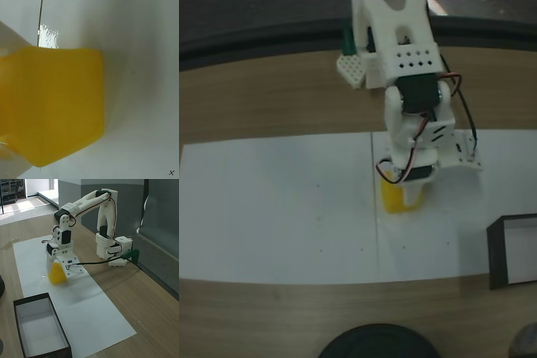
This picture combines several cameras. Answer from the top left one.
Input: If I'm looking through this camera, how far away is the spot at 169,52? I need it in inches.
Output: Approximately 3.1 inches
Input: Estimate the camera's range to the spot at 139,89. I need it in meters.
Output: Approximately 0.094 meters
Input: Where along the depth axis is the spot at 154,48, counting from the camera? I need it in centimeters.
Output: Approximately 8.3 centimeters
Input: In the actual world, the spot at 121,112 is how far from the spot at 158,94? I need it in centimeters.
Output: Approximately 4.2 centimeters
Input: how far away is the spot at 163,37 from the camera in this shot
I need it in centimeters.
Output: Approximately 7.8 centimeters
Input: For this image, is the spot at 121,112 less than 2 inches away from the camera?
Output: No
